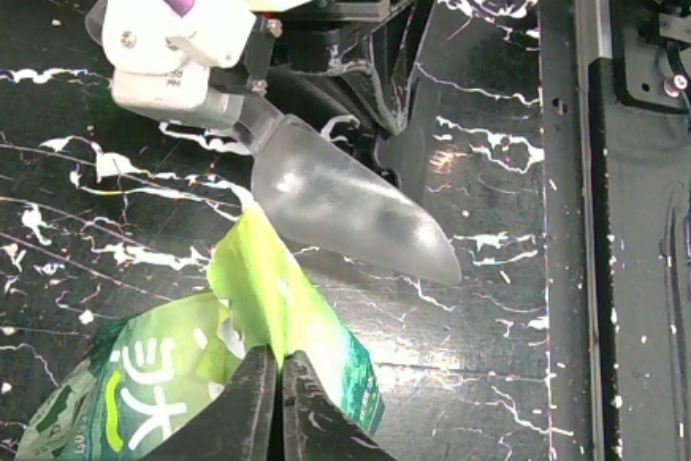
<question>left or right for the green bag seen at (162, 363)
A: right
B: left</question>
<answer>B</answer>
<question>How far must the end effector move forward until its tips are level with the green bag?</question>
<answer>1.3 cm</answer>
